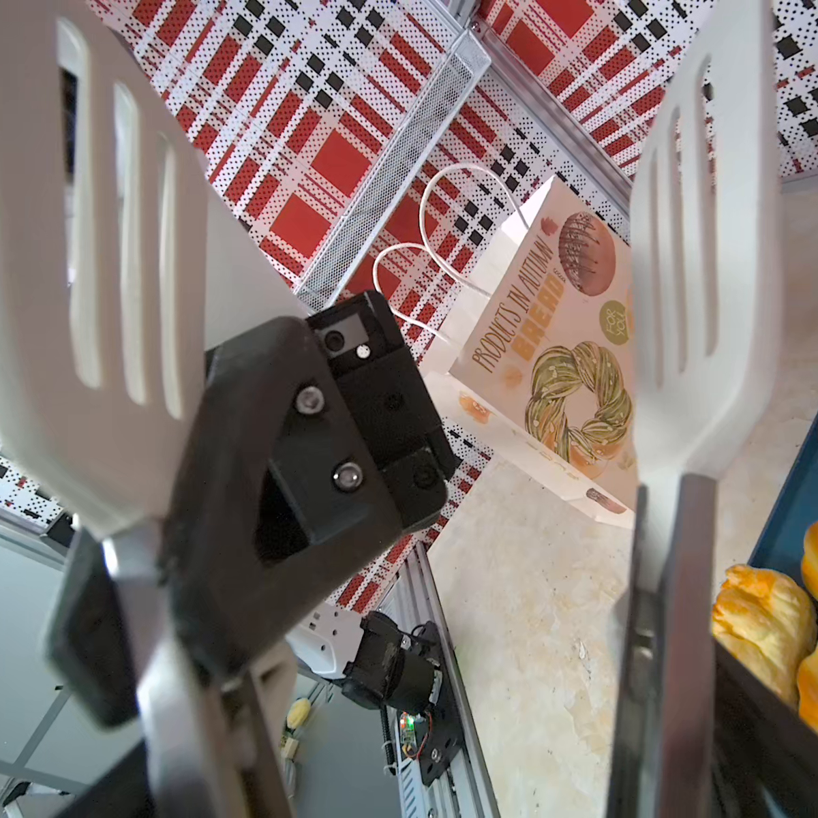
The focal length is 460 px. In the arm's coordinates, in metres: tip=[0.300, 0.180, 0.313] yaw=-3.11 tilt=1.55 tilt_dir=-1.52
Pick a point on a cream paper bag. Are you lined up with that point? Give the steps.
Cream paper bag: at (536, 384)
Where the gripper would land if lowered straight down: (464, 660)
Offset right in the picture ≈ -0.024 m (as if seen from straight overhead; perspective puts the point's pixel right of the landing spot)
Offset up in the picture ≈ 0.287 m
Picture right, in the arm's axes = (cos(yaw), sin(yaw)) = (cos(-3.11), sin(-3.11)) = (-1.000, -0.032)
Picture up, in the arm's axes = (-sin(yaw), cos(yaw)) = (0.032, -1.000)
Move = offset right × picture right + offset up × picture up = -0.024 × (-1.000, -0.032) + 0.287 × (0.032, -1.000) = (0.033, -0.286) m
Goal = tip + move = (0.300, 0.180) + (0.033, -0.286) = (0.333, -0.106) m
Distance to move = √(0.033² + (-0.286)²) = 0.288 m
Lined up (within 0.02 m)? 0.288 ≥ 0.02, so no
